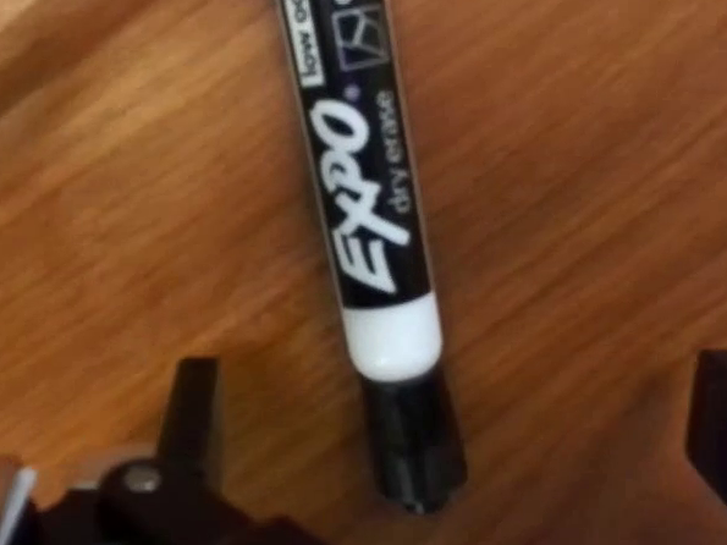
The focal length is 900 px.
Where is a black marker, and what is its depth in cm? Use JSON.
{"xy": [367, 174], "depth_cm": 14.5}
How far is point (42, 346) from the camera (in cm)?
16.5
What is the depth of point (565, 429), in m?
0.17
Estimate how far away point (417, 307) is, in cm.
15.3
